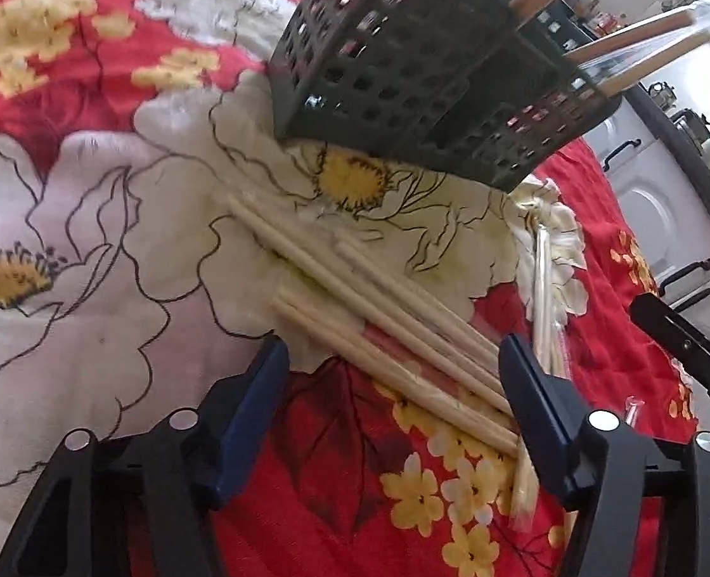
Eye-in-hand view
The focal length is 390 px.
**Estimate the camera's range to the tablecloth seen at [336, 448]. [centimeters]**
11.3 cm

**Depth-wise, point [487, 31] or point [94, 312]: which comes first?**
point [94, 312]

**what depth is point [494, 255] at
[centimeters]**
20.1 cm

